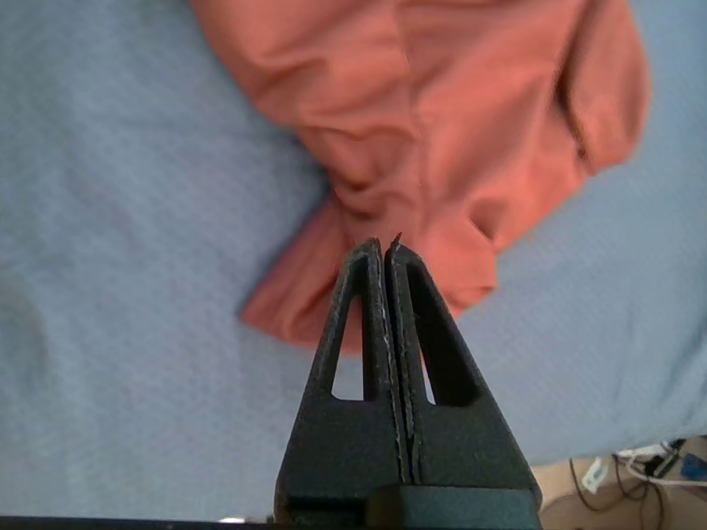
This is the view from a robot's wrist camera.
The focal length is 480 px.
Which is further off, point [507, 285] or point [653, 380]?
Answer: point [653, 380]
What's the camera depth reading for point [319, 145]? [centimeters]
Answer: 21.1
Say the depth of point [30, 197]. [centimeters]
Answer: 21.7
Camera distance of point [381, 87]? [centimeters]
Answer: 20.6
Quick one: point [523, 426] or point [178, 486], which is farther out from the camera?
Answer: point [523, 426]
